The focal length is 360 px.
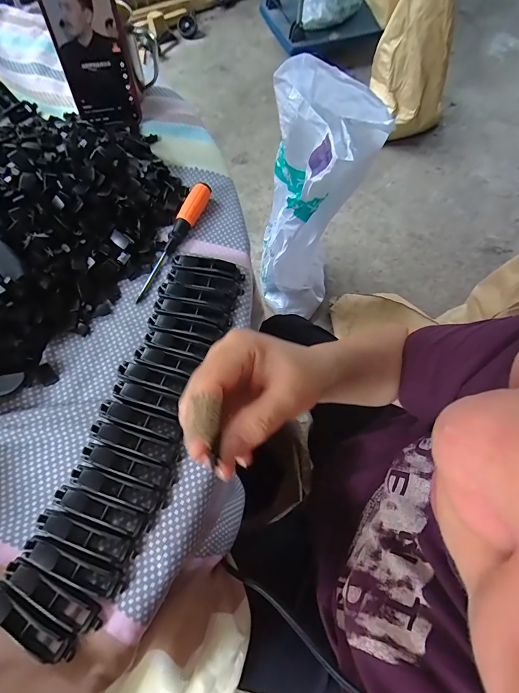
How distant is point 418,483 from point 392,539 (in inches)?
1.97

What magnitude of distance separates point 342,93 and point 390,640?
99.3 cm

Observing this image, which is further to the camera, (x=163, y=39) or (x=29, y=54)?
(x=163, y=39)

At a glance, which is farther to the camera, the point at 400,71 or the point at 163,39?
the point at 163,39

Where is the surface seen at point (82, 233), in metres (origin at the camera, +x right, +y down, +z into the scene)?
(-0.178, -0.114, 0.358)

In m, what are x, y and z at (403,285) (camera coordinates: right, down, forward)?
(0.549, -0.232, 1.363)

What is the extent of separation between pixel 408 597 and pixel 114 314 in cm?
34.0

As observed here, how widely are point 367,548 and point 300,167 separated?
0.838 meters

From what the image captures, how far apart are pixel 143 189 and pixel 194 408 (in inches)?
12.45

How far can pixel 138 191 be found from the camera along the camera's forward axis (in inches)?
15.36

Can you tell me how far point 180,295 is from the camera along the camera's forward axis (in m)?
0.347

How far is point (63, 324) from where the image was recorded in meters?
0.343

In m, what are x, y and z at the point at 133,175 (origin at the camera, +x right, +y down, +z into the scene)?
(-0.142, -0.193, 0.403)

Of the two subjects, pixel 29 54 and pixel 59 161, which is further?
pixel 29 54

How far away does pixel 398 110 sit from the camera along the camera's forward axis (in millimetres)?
1608

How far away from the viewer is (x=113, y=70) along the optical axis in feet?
1.427

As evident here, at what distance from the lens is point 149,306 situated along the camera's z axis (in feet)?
1.184

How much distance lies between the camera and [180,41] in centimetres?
216.9

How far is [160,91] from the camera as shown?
1.699 feet

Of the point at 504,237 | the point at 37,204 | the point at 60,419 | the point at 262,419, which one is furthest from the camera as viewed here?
the point at 504,237

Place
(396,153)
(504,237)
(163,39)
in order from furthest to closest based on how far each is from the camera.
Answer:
(163,39)
(396,153)
(504,237)

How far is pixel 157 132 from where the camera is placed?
0.477 metres

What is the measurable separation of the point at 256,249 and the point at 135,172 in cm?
111.7
